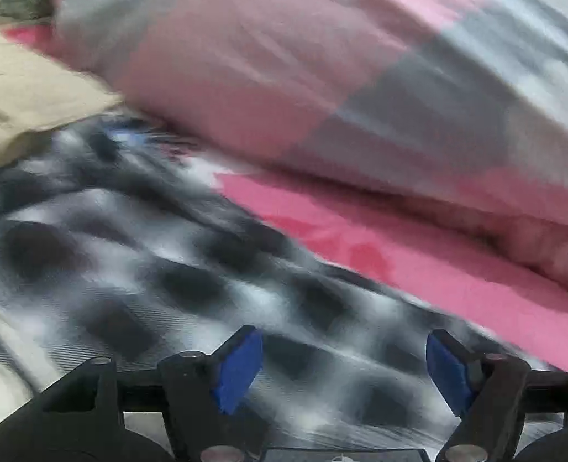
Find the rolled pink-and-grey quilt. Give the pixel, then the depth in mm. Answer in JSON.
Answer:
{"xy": [343, 58], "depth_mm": 306}

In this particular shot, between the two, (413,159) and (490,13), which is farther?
(413,159)

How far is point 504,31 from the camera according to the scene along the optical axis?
26.8 cm

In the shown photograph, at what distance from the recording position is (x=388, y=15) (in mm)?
283

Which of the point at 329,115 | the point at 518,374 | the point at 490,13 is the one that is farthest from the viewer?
the point at 329,115

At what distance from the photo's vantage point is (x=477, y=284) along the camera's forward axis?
1.048ft

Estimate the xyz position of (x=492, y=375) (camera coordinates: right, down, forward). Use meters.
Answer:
(0.048, 0.034, 0.084)

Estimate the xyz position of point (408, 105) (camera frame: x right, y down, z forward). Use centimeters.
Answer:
(10.0, -10.4, 32.0)

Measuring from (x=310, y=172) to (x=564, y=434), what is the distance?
34.2 centimetres

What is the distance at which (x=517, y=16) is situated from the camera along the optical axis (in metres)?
0.265

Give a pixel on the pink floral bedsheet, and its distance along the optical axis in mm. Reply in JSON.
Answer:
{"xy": [453, 274], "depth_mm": 316}

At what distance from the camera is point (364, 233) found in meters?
0.315

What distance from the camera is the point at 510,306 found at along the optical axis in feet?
1.024

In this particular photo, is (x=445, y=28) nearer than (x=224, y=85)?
Yes

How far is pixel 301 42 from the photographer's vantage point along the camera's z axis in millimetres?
306

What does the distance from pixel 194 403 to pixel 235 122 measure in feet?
1.049

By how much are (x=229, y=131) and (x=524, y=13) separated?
0.280 meters

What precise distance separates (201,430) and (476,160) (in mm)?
349

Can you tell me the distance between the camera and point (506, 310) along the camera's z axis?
1.003 feet
